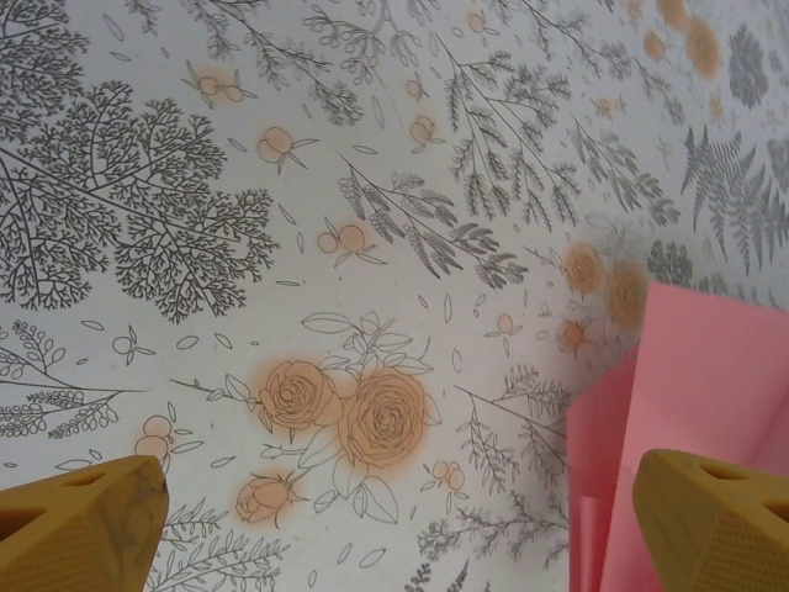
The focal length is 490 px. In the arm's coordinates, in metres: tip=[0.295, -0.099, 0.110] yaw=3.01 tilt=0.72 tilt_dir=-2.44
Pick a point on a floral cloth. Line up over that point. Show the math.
Floral cloth: at (329, 247)
Spot straight below the gripper: (262, 407)
Gap right in the picture: about 0.027 m
Gap up in the picture: about 0.062 m
Picture right, in the arm's axes = (cos(yaw), sin(yaw)) = (cos(3.01), sin(3.01)) = (-0.991, 0.131)
Picture up, in the arm's axes = (-sin(yaw), cos(yaw)) = (-0.131, -0.991)
Move = gap right * picture right + gap up * picture up = 0.027 * (-0.991, 0.131) + 0.062 * (-0.131, -0.991) = (-0.035, -0.058) m
Target = tip + move = (0.295, -0.099) + (-0.035, -0.058) = (0.260, -0.157) m
Length of the move = sqrt((-0.035)^2 + (-0.058)^2) = 0.068 m
Lined up before moving (within 0.02 m)? 0.068 >= 0.02, so no
